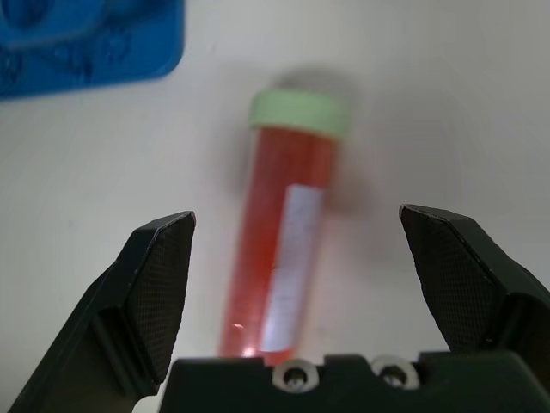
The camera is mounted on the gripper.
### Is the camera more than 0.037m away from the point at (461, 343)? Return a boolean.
true

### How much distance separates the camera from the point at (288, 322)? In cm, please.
~12.4cm

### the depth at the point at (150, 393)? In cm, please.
~7.2cm

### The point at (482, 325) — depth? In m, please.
~0.068m

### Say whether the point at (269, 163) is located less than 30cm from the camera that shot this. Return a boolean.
true

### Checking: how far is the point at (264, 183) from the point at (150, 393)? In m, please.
~0.074m

